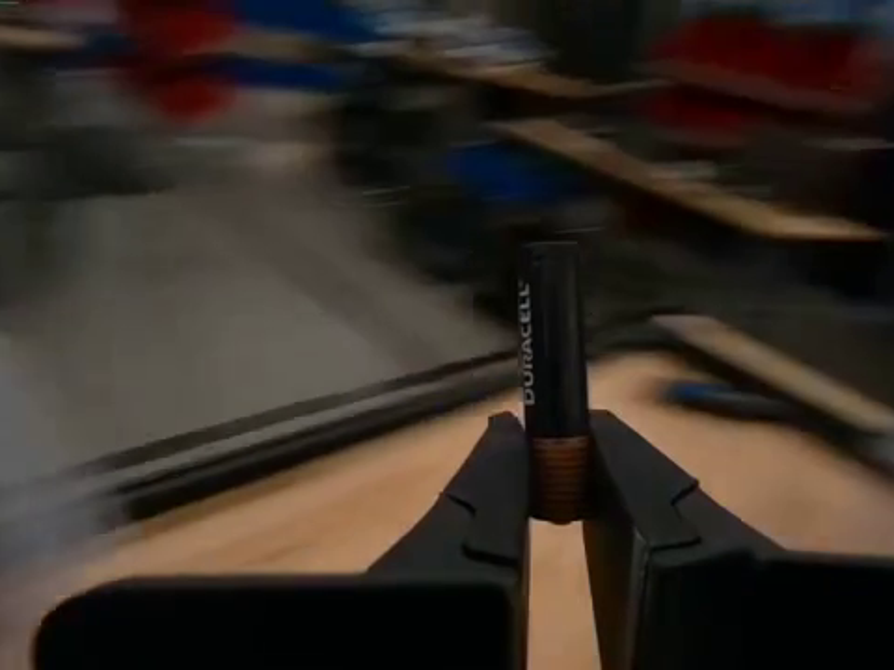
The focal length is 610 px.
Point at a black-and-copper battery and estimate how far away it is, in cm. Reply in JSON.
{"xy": [550, 263], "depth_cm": 9.7}
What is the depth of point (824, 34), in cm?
302.5
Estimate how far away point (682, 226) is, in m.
3.325
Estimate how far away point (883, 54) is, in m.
2.855
